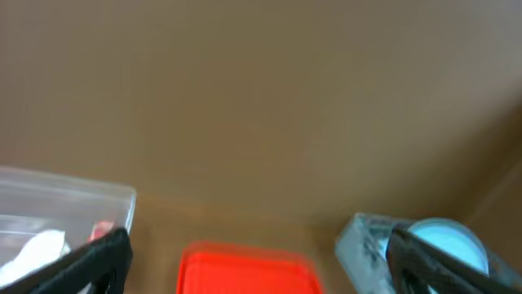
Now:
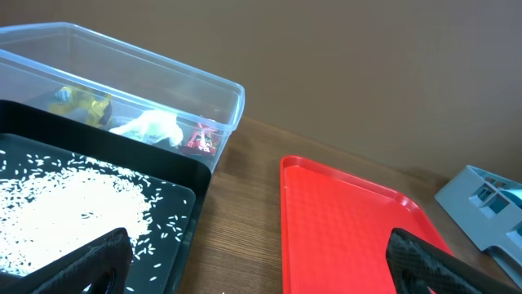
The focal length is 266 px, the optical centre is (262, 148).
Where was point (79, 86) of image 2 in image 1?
out of view
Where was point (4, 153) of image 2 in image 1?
out of view
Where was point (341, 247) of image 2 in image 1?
out of view
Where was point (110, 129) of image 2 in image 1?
out of view
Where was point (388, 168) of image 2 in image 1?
[295, 228]
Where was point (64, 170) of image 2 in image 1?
out of view
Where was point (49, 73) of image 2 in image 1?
out of view
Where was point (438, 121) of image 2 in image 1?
[331, 185]
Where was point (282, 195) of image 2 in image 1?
out of view
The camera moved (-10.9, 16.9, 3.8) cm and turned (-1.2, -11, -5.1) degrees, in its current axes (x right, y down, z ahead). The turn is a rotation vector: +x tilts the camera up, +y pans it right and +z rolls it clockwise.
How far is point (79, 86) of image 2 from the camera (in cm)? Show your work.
In image 1: out of view, so can't triangulate
Estimated depth: about 31.0 cm
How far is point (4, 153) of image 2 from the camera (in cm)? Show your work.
In image 1: out of view, so can't triangulate
Estimated depth: about 28.6 cm
